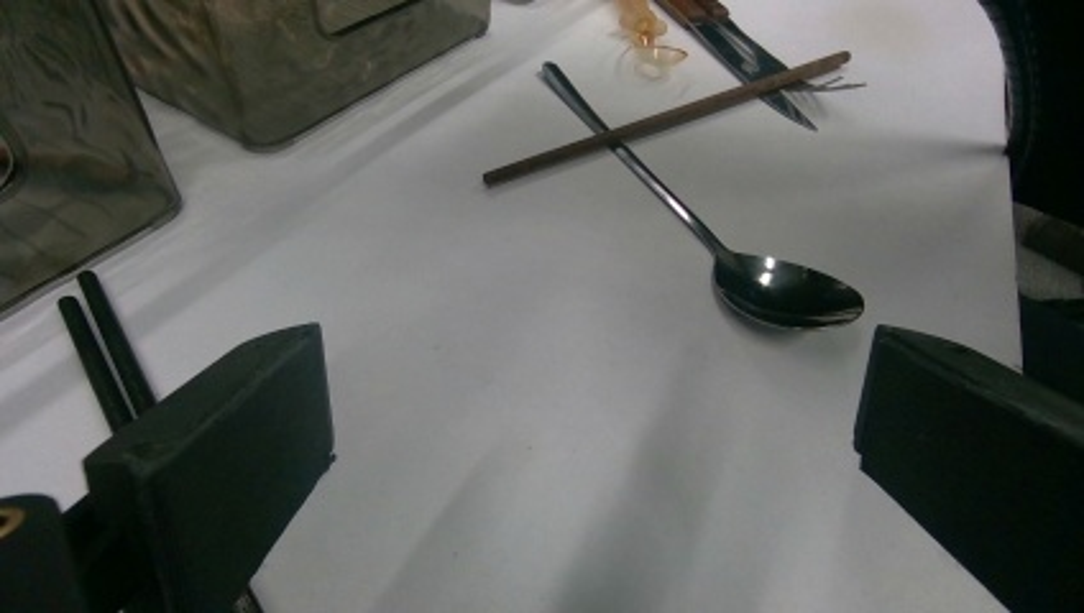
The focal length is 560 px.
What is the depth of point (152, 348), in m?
0.15
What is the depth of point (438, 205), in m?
0.20
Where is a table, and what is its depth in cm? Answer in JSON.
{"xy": [512, 384], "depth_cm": 15.7}
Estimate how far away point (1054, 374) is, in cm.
19.1
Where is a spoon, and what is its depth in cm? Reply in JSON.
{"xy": [768, 282], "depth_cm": 18.3}
